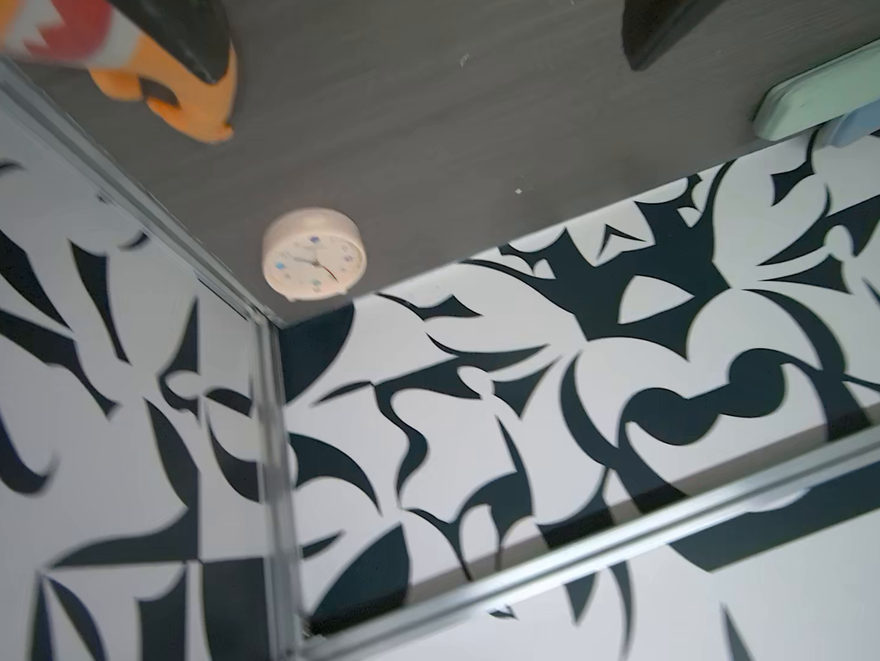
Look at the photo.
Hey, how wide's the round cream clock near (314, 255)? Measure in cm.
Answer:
12.2
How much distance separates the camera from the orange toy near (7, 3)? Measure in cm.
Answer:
19.7
